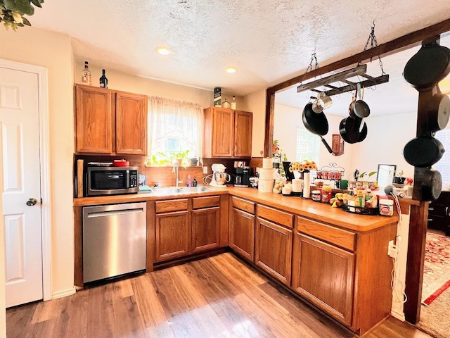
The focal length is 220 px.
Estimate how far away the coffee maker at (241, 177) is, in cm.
352.3
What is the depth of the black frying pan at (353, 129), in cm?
239.8
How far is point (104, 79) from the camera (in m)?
2.623
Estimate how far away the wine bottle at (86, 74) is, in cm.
249.2
